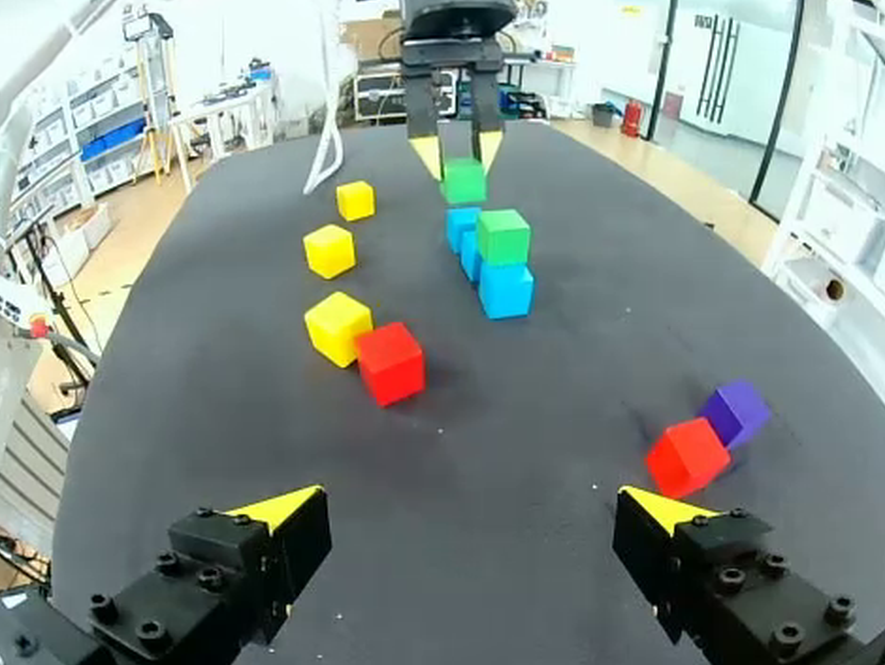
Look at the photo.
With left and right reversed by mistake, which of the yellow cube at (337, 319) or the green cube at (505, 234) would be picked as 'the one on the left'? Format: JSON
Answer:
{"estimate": "the green cube"}
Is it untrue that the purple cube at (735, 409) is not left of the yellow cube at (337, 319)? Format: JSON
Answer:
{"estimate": "no"}
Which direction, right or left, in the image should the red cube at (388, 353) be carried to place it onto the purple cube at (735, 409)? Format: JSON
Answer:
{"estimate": "right"}
